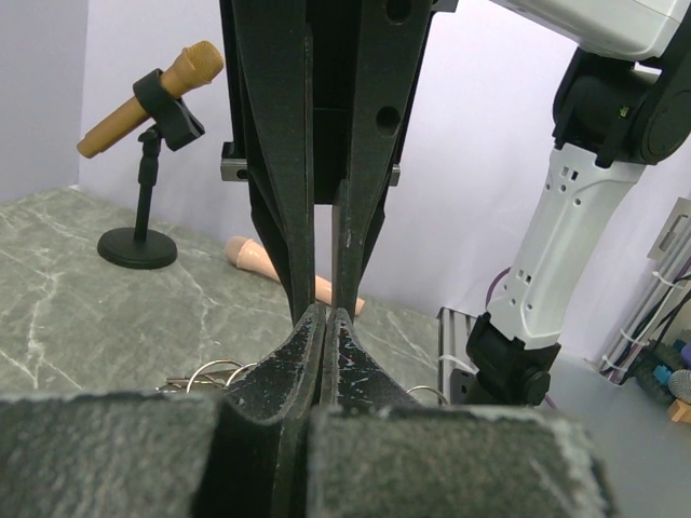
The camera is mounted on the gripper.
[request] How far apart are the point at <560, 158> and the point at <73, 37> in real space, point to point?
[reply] Approximately 754 mm.
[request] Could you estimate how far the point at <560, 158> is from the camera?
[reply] Approximately 411 mm.
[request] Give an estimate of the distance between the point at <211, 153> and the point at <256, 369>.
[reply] Approximately 765 mm.
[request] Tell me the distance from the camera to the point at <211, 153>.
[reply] Approximately 799 mm.
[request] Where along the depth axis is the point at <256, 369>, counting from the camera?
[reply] Approximately 92 mm.
